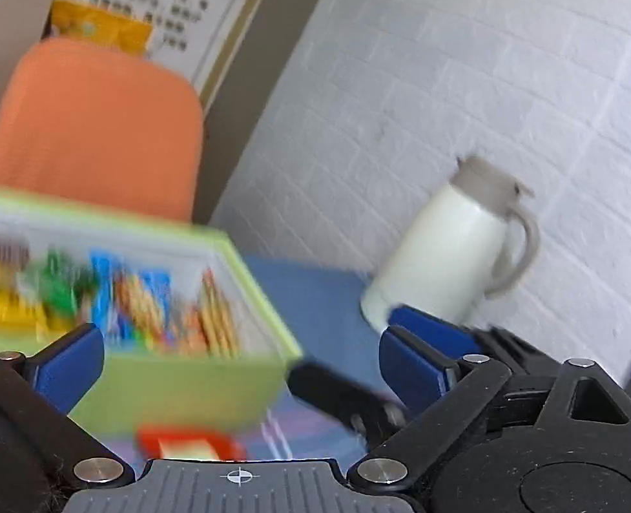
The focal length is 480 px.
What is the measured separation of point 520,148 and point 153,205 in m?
0.60

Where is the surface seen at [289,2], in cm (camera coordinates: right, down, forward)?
(-4.8, -61.5, 105.7)

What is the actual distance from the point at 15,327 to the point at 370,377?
0.38 meters

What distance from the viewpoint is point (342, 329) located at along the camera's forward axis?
1.964 ft

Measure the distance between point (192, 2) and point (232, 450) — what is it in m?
0.98

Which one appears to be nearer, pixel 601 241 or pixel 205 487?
pixel 205 487

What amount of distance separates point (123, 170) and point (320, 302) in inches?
15.36

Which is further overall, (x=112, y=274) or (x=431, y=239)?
(x=431, y=239)

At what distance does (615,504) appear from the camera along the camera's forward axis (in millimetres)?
52

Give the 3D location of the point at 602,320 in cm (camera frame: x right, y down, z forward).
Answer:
(37.0, 8.8, 53.7)

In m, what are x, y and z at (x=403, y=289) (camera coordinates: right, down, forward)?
(0.115, 0.043, 0.618)

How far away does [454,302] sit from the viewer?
60.8 centimetres

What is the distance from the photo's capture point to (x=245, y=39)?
1077 millimetres

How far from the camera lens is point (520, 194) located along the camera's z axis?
59.0 cm

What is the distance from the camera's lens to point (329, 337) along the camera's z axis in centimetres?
56.7

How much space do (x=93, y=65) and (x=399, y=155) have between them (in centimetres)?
54.0

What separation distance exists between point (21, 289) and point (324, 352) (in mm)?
342

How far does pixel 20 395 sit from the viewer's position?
2.90 inches

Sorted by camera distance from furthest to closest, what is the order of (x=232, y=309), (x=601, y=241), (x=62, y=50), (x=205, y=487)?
(x=62, y=50)
(x=601, y=241)
(x=232, y=309)
(x=205, y=487)

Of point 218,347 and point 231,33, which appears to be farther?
point 231,33

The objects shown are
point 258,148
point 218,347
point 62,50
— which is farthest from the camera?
point 258,148

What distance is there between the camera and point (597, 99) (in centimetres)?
56.4

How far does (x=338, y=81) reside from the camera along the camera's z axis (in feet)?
3.24
